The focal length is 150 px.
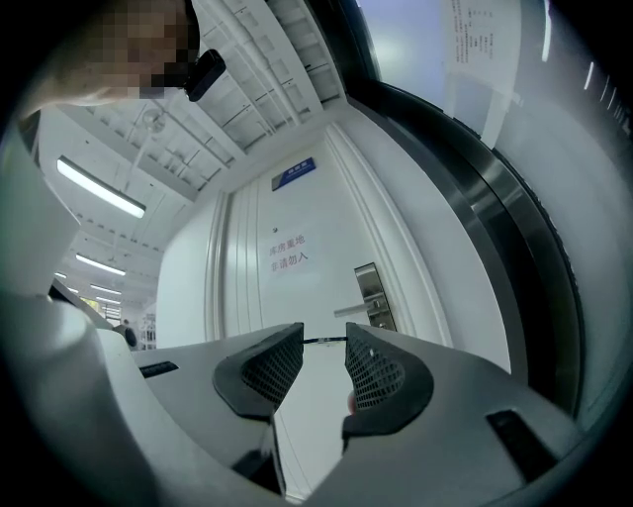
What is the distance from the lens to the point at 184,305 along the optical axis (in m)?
0.781

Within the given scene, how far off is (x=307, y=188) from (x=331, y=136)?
0.375m

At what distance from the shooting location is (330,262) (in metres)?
0.526

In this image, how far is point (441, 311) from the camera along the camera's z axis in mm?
297

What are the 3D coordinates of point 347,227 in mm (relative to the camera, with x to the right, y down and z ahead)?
(108, -89, 547)

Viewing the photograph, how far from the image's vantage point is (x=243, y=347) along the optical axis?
0.201 ft

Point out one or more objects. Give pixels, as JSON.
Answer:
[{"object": "key", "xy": [325, 339]}]

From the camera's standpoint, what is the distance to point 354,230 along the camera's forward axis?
531 millimetres

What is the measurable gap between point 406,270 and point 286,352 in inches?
15.63

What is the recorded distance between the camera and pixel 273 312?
1.805 feet

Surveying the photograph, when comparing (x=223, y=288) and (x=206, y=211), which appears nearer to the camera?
(x=223, y=288)

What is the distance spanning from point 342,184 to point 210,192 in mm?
1316

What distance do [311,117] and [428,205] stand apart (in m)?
1.162

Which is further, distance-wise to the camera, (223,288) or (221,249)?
(221,249)

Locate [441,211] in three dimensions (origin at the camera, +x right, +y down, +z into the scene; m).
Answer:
(0.399, -0.129, 0.396)

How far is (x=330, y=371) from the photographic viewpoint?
0.397m

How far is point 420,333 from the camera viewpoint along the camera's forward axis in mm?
312
